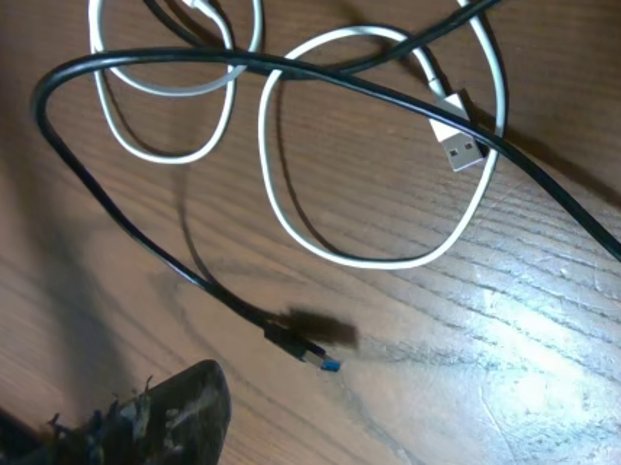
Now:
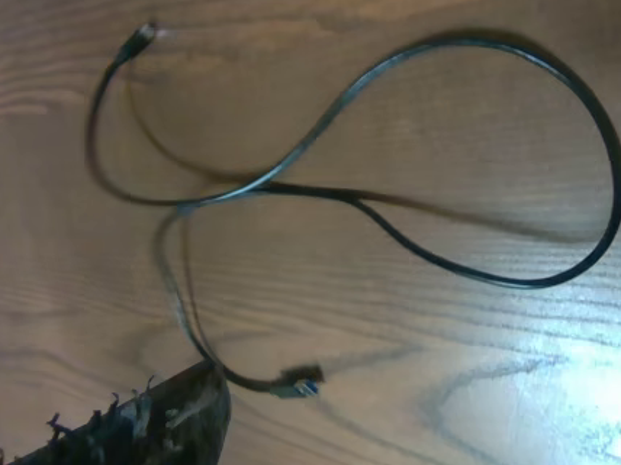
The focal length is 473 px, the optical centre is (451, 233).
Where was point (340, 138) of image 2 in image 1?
[518, 15]
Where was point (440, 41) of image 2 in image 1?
out of view
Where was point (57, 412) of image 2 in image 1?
out of view
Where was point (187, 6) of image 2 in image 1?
out of view
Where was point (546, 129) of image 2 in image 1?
out of view
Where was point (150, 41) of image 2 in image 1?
out of view
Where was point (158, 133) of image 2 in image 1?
out of view
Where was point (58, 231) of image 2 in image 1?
out of view
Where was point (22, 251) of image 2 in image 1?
out of view
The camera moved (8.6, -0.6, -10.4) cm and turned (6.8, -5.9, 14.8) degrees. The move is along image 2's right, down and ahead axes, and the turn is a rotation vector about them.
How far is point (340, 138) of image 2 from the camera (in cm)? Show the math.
Same point in image 1: (518, 15)
Lens distortion: small
Corrected for the turn = (518, 15) rotated by (-6.8, 5.9, -14.8) degrees = (514, 61)
Disparity in x = 514 − 340 = 174 px
Pixels from centre = 514 − 451 = 63 px
Depth = (focal length × move right − pixels from centre × move ahead) ÷ disparity = (473 × 8.6 − 63 × (-10.4)) ÷ 174 = (4067.8 − (-655.2)) ÷ 174 = 4723 ÷ 174 = 27.1 cm
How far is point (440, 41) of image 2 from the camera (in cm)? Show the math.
Same point in image 1: out of view, so can't triangulate
Depth by eye ≈ 23.2 cm
